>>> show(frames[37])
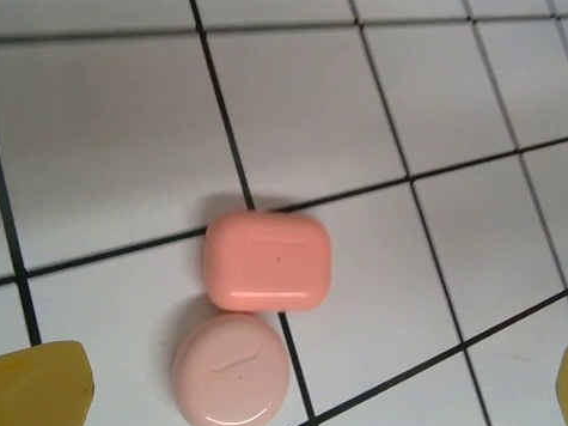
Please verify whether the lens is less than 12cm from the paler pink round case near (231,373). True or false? False.
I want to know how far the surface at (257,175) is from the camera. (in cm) 23.8
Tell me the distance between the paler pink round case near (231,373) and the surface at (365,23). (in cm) 21.5
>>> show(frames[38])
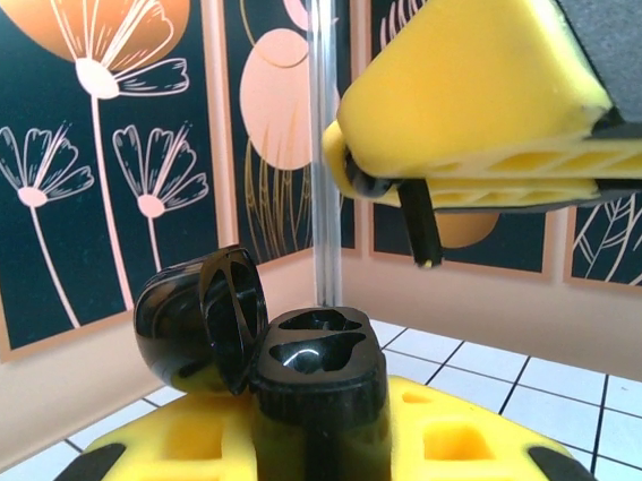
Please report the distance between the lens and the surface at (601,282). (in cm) 67.0
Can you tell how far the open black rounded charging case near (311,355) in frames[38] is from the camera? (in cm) 7.5
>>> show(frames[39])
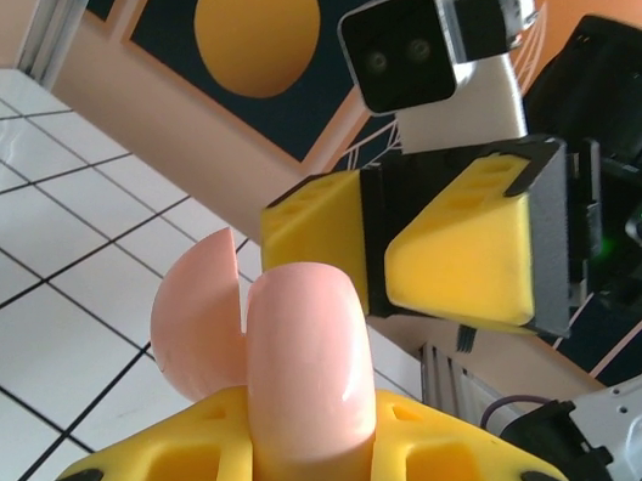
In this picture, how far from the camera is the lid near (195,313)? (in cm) 9.6
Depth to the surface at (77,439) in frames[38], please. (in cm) 51.1
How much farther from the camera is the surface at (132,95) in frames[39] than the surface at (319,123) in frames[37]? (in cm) 45.1
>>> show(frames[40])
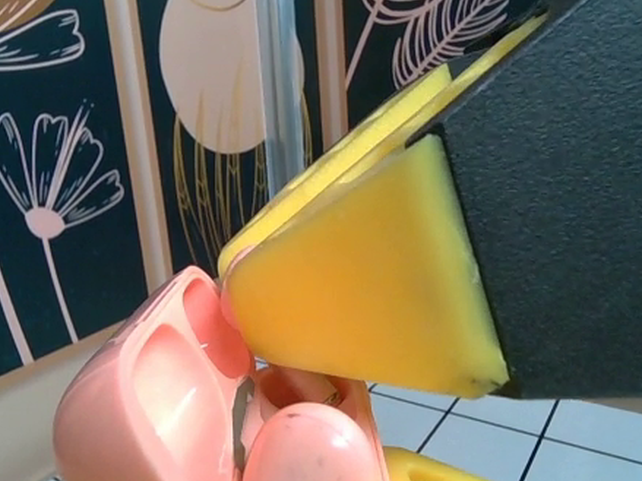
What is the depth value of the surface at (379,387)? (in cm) 70.5
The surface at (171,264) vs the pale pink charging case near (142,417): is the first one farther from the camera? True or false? True.
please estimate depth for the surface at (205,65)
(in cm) 74.2
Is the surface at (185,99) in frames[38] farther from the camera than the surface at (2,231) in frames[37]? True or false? True.
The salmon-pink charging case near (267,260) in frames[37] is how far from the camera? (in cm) 21.0
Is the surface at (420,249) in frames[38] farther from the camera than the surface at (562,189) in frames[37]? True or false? False.
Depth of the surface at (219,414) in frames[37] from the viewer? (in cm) 19.3
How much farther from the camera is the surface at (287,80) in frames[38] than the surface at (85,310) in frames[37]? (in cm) 61.7
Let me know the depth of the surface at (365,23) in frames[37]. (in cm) 28.5
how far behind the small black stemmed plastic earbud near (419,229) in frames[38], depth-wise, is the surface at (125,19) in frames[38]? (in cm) 46.5
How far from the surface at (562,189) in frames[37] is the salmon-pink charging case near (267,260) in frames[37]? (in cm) 24.0
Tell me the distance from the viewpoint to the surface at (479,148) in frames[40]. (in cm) 6.9
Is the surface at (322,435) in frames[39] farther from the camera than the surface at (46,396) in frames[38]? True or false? False.
